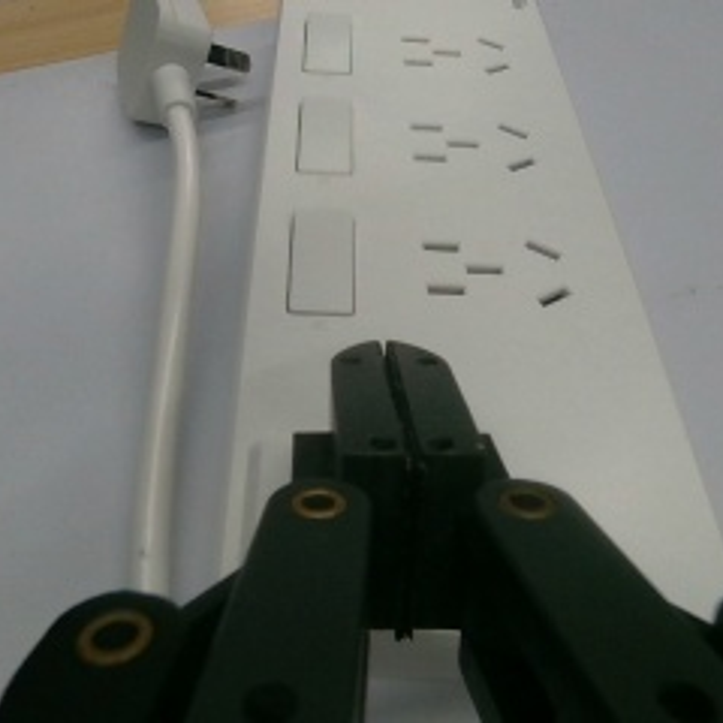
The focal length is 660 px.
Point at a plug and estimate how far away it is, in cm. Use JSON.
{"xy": [167, 40], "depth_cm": 18.5}
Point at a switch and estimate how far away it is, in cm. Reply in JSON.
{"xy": [323, 233], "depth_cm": 14.8}
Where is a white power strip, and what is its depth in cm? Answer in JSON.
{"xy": [438, 245], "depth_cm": 14.8}
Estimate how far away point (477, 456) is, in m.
0.08
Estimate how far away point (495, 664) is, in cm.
6.9
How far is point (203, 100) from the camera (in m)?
0.22
